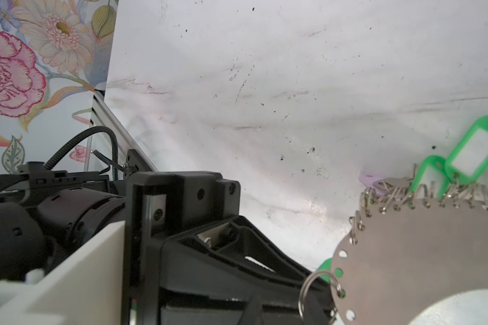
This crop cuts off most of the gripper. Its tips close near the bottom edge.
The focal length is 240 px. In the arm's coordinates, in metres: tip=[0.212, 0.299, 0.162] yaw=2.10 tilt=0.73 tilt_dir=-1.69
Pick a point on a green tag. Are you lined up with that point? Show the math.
Green tag: pixel (474, 153)
Where the gripper would land if it went straight down: (312, 280)
Error right in the picture: about 0.069 m
Error up in the picture: about 0.059 m
Picture right, in the arm's axes = (cos(yaw), sin(yaw)) = (cos(2.10), sin(2.10)) = (-0.505, 0.863)
Picture up, in the arm's axes = (-sin(yaw), cos(yaw)) = (-0.863, -0.505)
Move = error right * picture right + error up * picture up = 0.069 * (-0.505, 0.863) + 0.059 * (-0.863, -0.505) = (-0.086, 0.030) m
New position = tip + move = (0.212, 0.299) + (-0.086, 0.030) = (0.126, 0.329) m
Length of the move = sqrt((-0.086)^2 + 0.030^2) = 0.091 m
Lined up (within 0.02 m)? 0.091 >= 0.02, so no
